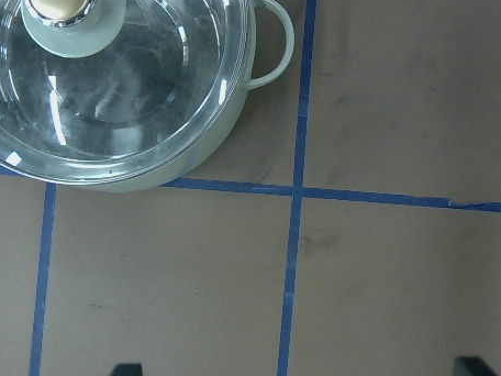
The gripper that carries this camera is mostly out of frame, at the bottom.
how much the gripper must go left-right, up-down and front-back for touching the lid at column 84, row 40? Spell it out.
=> Thirteen centimetres left, fourteen centimetres up, nineteen centimetres forward
